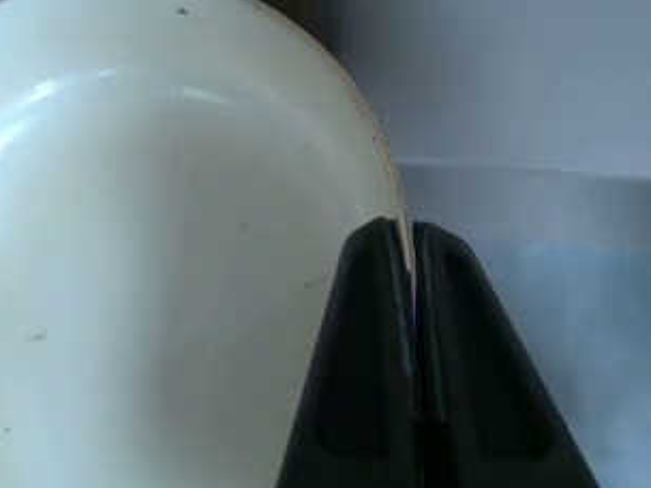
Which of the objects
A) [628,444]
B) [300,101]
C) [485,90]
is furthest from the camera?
[628,444]

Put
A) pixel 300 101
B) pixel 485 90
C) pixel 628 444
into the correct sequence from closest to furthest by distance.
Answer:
pixel 300 101, pixel 485 90, pixel 628 444

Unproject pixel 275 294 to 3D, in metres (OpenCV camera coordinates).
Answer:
(-0.011, 0.012, 0.165)

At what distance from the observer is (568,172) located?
56.5 centimetres

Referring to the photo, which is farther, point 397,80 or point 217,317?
point 397,80

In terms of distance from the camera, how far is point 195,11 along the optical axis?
0.519 ft

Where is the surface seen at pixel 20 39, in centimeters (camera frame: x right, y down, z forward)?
(-7.2, -4.9, 17.2)

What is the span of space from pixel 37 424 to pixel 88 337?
24mm

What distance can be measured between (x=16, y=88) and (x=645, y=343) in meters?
0.859

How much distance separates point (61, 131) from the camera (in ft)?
0.597

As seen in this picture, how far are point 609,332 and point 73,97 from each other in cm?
84.0

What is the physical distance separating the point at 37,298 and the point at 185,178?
50 millimetres

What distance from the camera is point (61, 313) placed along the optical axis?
181mm

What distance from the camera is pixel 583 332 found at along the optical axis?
0.898 m

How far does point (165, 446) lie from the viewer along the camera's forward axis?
0.555ft

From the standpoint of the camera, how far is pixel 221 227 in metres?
0.171

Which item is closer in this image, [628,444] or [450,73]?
[450,73]

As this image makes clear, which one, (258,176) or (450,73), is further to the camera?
(450,73)

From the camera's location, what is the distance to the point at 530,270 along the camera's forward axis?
0.932 m

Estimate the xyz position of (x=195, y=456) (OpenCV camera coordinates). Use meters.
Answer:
(-0.030, 0.050, 0.167)

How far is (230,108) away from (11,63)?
55 millimetres

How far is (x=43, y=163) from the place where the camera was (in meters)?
0.183

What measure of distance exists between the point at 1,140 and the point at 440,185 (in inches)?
28.55
